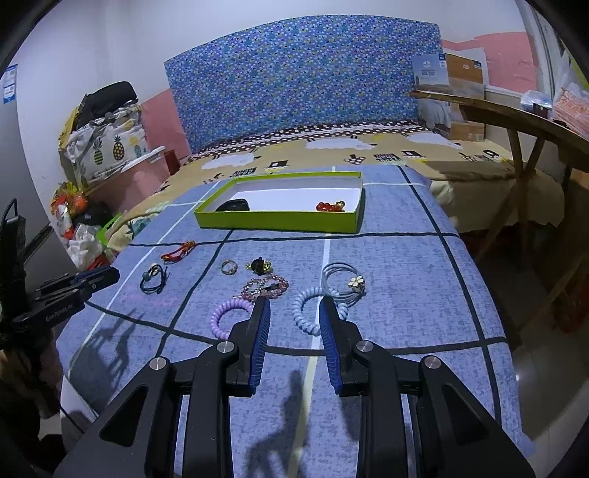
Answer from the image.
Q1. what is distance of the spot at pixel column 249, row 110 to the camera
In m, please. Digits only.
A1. 1.317

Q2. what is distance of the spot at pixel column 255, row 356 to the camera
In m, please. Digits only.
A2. 0.078

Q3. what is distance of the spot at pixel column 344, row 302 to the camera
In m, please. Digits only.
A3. 0.210

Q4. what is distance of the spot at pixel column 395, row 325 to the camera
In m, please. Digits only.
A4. 0.180

